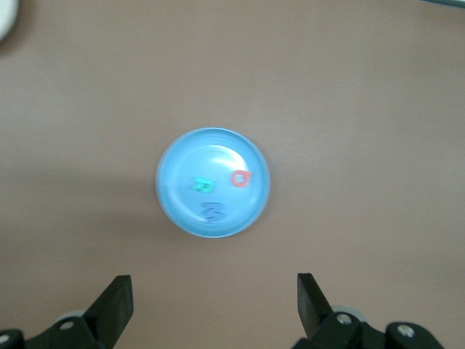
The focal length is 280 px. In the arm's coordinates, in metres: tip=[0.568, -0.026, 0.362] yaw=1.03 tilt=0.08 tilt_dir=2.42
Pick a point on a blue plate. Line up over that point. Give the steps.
Blue plate: pixel (212, 174)
Where the gripper would land: (223, 200)
Error right in the image ≈ -0.020 m
Error up in the image ≈ 0.050 m
Image right, in the arm's axes = (cos(yaw), sin(yaw)) = (cos(1.03), sin(1.03)) = (0.515, 0.857)
Image up, in the arm's axes = (-sin(yaw), cos(yaw)) = (-0.857, 0.515)
Move = error right × image right + error up × image up = -0.020 × (0.515, 0.857) + 0.050 × (-0.857, 0.515) = (-0.053, 0.009) m
Goal = tip + move = (0.568, -0.026) + (-0.053, 0.009) = (0.515, -0.017) m
Length of the move = √((-0.053)² + 0.009²) = 0.054 m
Lined up before moving (within 0.02 m)? 0.054 ≥ 0.02, so no
